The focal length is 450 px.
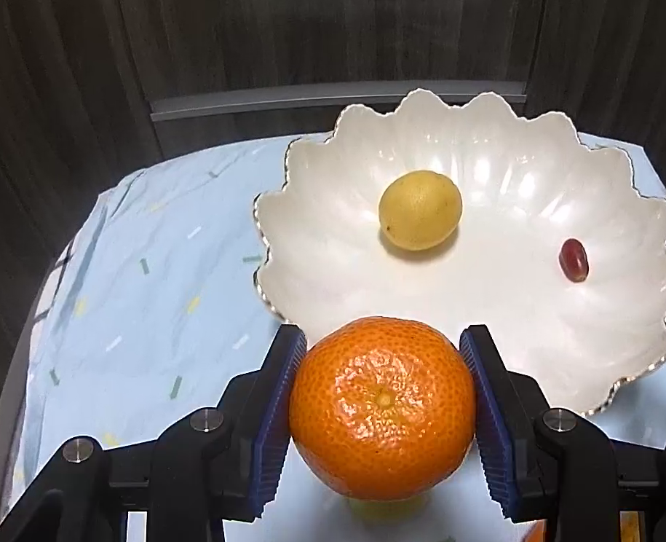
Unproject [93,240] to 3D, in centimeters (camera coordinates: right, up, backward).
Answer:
(-20.6, 2.1, -34.6)

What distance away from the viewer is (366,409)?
0.292ft

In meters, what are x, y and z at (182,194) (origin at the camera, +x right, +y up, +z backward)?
(-0.137, 0.066, -0.386)

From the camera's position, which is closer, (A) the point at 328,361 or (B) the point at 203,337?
(A) the point at 328,361

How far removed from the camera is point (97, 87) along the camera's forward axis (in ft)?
1.92

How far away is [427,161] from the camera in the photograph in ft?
1.16

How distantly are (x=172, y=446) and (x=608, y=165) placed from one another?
13.59 inches

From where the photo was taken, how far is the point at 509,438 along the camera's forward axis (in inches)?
2.83

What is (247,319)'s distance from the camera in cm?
30.1

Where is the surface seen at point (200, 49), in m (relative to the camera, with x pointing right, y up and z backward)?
(-0.192, 0.300, -0.551)

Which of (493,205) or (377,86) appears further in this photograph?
(377,86)

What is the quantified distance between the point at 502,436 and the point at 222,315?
9.98 inches

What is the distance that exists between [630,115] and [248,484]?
0.80 metres

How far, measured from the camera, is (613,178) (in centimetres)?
29.0

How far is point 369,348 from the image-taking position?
0.10m

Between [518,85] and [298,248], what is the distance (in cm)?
49.2

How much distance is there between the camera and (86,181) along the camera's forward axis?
73.0cm

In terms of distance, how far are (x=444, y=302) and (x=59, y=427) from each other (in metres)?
0.28

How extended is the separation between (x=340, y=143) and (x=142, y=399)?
0.23 metres

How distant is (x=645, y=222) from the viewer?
262 millimetres

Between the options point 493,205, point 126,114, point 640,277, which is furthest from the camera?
point 126,114

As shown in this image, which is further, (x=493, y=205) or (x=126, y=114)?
(x=126, y=114)

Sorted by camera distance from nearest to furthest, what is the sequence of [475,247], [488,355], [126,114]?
[488,355] → [475,247] → [126,114]
